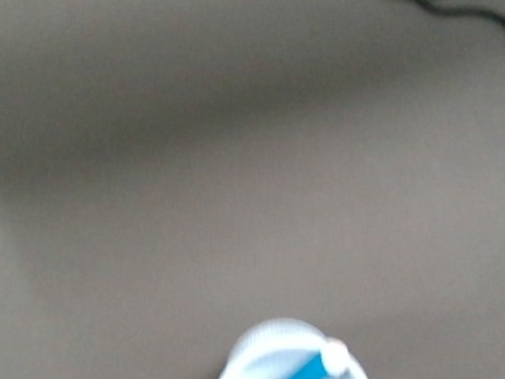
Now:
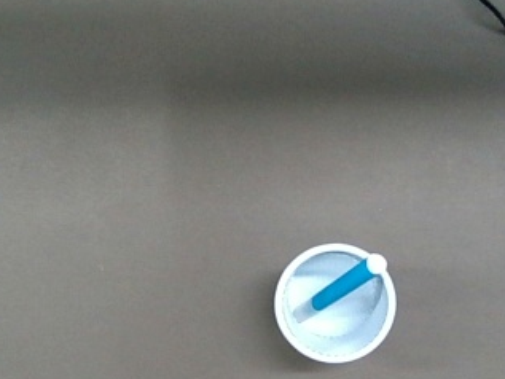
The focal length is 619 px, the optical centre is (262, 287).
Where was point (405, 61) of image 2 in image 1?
[291, 63]
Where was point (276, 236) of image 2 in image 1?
[192, 328]
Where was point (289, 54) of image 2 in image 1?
[142, 93]
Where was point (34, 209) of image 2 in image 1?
out of view
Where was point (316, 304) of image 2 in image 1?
out of view
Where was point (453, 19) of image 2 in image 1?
out of view
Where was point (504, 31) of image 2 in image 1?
out of view
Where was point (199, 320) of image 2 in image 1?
out of view
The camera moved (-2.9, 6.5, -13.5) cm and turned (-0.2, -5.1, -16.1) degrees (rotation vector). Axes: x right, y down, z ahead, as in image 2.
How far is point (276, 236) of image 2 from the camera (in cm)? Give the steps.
Match in image 1: (192, 328)
Lens distortion: small
Corrected for the turn = (192, 328) rotated by (0.2, 5.1, 16.1) degrees = (238, 312)
Parallax in y = 312 − 236 = 76 px
Pixels from centre = 312 − 287 = 25 px
Depth = (focal length × move down − pixels from centre × move ahead) / parallax = (619 × 6.5 − 25 × (-13.5)) / 76 = (4023.5 − (-337.5)) / 76 = 4361 / 76 = 57.4 cm
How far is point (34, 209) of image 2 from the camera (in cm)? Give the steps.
Match in image 1: out of view, so can't triangulate
Depth ≈ 57.6 cm
